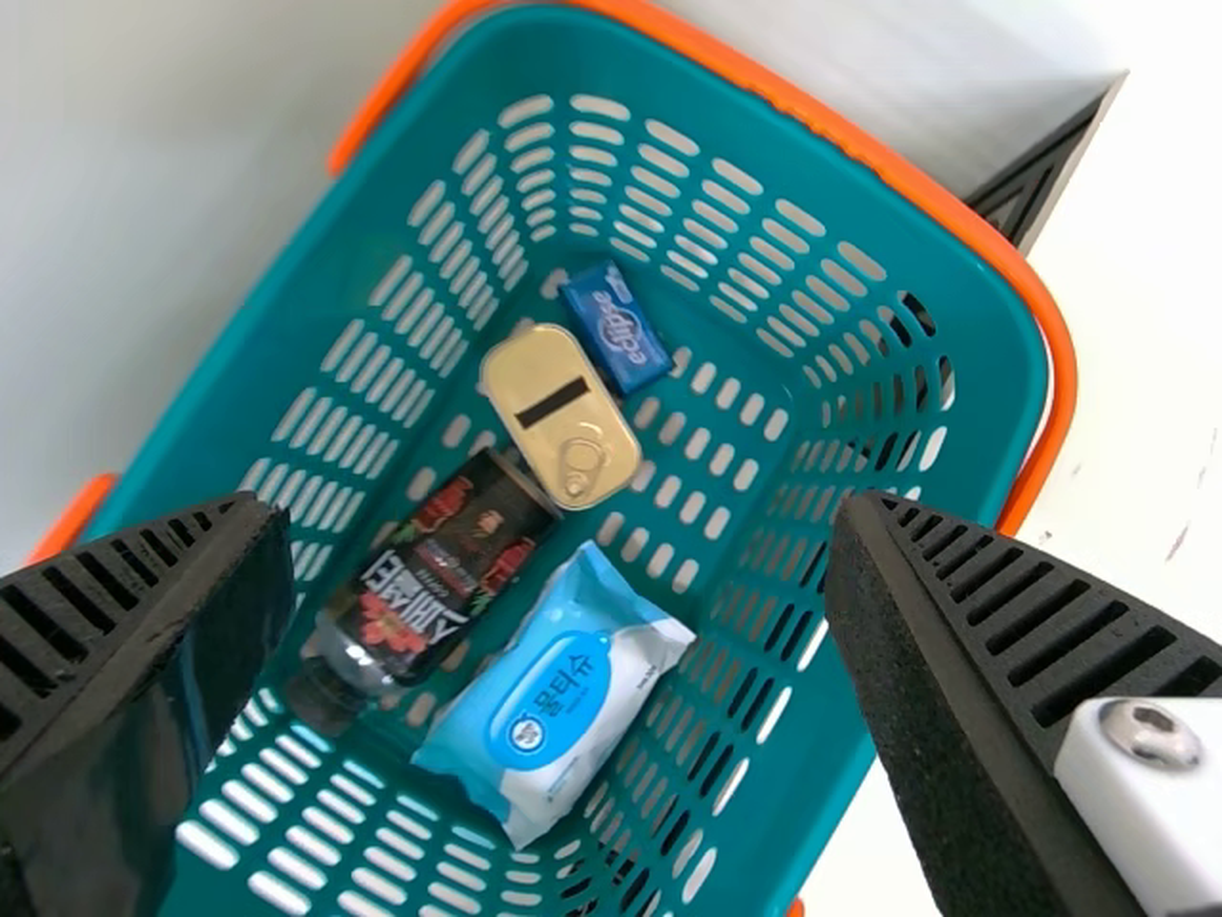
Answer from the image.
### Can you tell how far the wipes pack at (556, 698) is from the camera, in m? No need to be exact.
About 0.38 metres.

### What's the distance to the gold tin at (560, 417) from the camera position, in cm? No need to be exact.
About 41 centimetres.

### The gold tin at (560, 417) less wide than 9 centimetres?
Yes.

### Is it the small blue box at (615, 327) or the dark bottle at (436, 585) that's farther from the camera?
The small blue box.

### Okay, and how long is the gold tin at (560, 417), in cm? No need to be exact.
About 10 centimetres.

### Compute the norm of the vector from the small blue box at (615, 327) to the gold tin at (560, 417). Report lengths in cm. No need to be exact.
About 7 centimetres.

